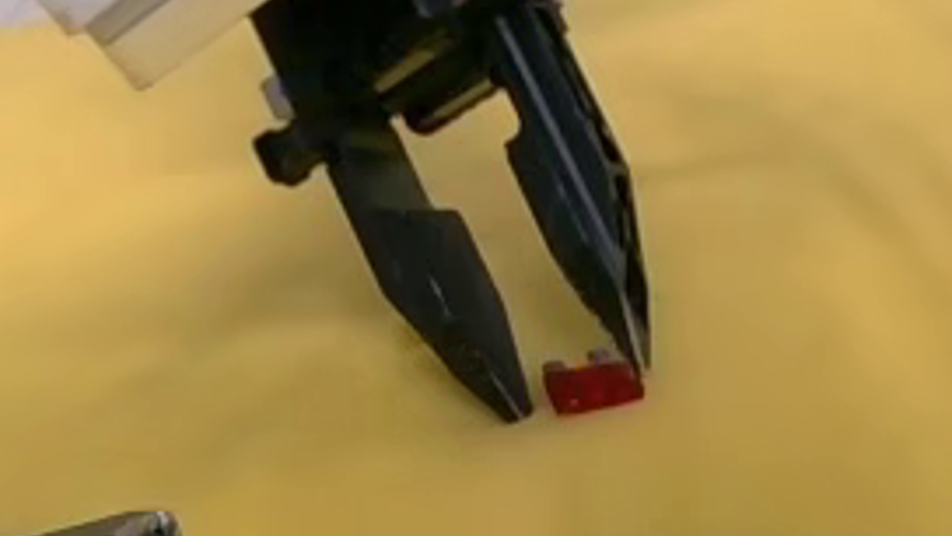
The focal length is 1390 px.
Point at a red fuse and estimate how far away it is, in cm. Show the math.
Position in the image: (600, 383)
Opposite edges: (550, 394), (634, 370)
Apparent size = sqrt((634 - 550)^2 + (394 - 370)^2) = 87 px
Physical size ≈ 1.7 cm
Distance = focal length * physical size / apparent size = 1390 * 1.7 / 87 = 27.2 cm
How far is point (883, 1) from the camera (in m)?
0.409
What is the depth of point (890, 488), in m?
0.240
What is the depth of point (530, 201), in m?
0.280
